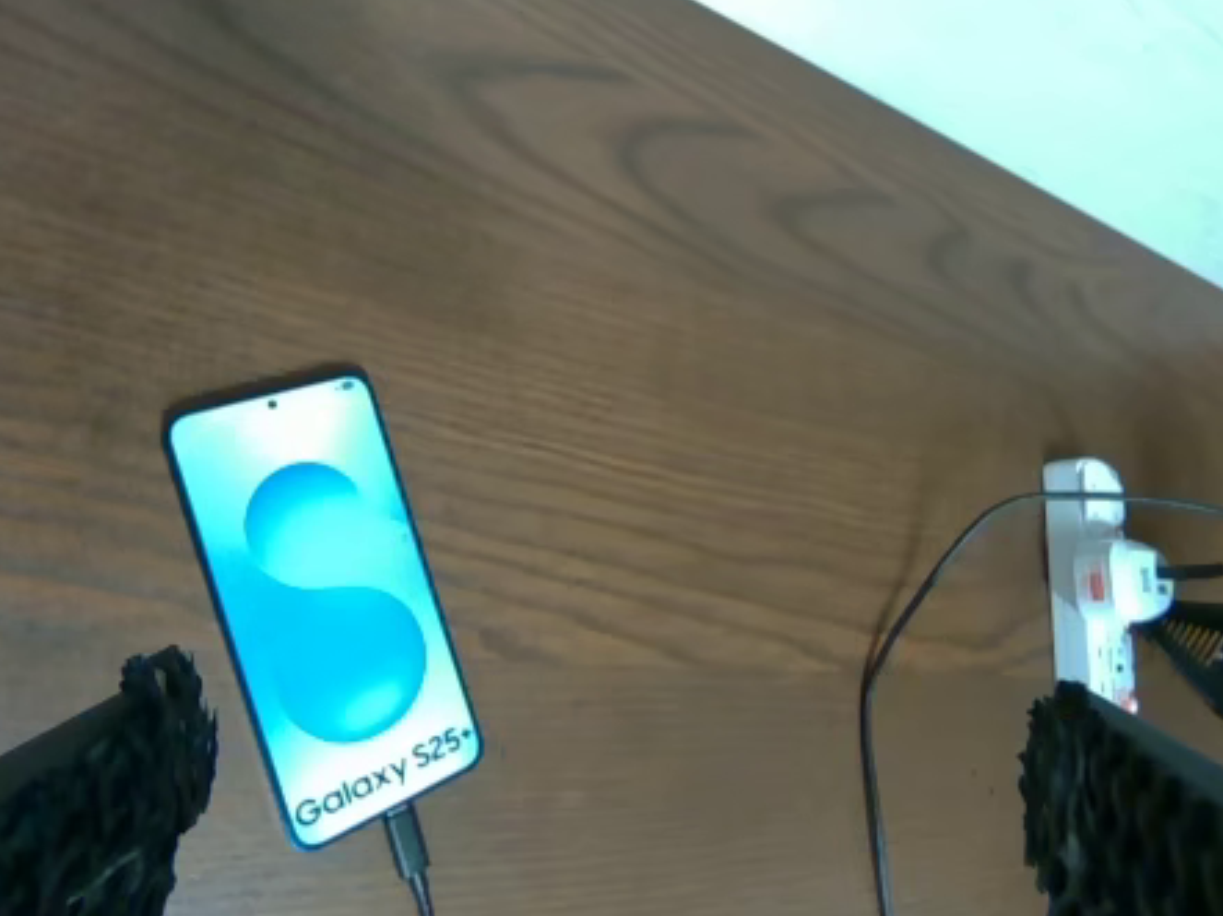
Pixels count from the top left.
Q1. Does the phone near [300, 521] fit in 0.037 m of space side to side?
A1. No

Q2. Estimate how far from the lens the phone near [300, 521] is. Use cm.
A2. 31.9

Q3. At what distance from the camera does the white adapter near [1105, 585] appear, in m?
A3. 0.540

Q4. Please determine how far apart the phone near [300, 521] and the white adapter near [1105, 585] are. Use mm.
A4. 468

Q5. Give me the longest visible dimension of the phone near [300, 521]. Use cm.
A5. 15.9

